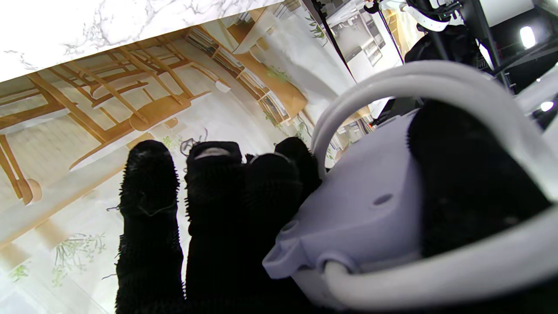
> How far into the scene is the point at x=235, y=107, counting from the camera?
78 centimetres.
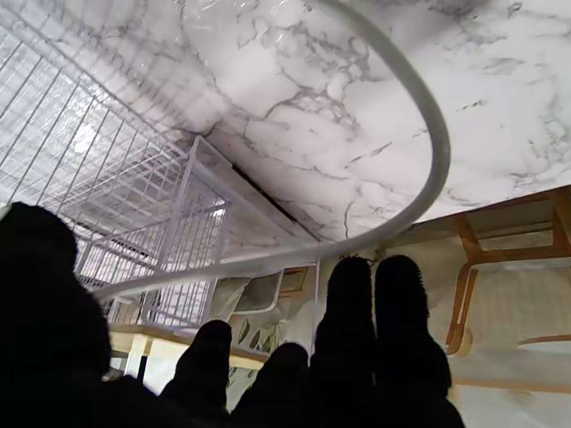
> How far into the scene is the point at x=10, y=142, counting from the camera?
33 centimetres.
